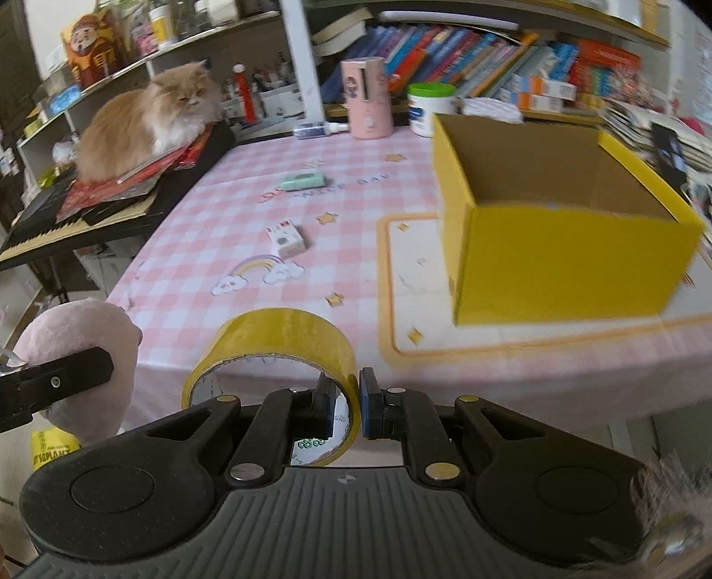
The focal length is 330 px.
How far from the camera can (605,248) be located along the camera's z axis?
188 mm

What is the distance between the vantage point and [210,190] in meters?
0.550

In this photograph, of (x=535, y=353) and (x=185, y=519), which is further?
(x=535, y=353)

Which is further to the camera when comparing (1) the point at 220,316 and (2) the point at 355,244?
(2) the point at 355,244

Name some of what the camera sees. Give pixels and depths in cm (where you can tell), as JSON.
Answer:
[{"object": "mint green case", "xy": [305, 181], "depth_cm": 47.1}, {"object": "open yellow cardboard box", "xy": [565, 263], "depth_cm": 20.5}, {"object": "white jar", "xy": [430, 109]}, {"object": "pink cylinder", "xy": [367, 100], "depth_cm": 54.4}, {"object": "small white carton", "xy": [286, 241], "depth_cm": 36.9}, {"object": "yellow tape roll", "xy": [272, 352]}]

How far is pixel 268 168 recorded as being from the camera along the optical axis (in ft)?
1.877

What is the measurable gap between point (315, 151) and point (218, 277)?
351 millimetres

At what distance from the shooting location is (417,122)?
0.568 metres

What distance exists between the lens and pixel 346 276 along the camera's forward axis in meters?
0.335

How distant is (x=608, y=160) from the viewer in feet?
0.965

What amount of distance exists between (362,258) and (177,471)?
31.3 cm

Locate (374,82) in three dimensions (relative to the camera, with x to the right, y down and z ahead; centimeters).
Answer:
(5.7, -39.0, 51.9)

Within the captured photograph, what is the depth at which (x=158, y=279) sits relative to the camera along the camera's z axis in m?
0.385

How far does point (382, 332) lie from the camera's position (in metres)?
0.281

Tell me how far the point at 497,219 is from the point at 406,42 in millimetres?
645

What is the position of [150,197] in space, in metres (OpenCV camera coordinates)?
(-0.374, -0.192, 0.550)

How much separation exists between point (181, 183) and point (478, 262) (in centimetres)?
56.1

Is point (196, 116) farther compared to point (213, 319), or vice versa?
point (196, 116)
